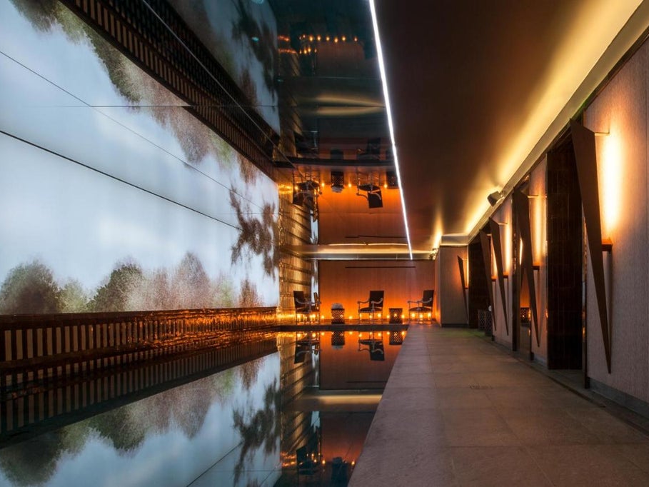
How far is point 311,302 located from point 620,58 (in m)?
18.2

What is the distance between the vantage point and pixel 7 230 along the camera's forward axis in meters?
6.28

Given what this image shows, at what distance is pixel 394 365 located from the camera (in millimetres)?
7695

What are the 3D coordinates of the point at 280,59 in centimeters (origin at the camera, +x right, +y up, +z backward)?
(-59, 246, -841)

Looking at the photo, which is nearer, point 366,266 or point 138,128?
point 138,128

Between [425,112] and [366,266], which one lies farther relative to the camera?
[366,266]

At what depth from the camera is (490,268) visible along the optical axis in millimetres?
11591

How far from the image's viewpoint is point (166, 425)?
4.14 metres

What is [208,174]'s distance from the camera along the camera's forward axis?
12417 mm

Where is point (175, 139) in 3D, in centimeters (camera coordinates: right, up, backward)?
(-255, 178, -1073)

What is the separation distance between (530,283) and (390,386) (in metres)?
2.57

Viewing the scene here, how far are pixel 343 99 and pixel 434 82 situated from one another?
8.10ft

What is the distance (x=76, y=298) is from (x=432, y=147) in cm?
470

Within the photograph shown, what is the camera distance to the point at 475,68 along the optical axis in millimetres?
4958

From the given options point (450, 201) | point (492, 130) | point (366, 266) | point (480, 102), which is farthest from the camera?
point (366, 266)

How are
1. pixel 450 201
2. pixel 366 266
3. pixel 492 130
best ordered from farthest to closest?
pixel 366 266 > pixel 450 201 > pixel 492 130

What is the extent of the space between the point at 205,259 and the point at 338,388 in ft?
22.7

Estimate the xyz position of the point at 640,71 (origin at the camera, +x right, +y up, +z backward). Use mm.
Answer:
(2038, 1109, -4101)

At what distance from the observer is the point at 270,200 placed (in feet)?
58.4

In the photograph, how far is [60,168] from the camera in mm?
7243

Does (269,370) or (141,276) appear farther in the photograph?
(141,276)

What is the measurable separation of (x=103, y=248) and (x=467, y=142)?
484 centimetres

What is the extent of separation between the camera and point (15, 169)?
6.43m
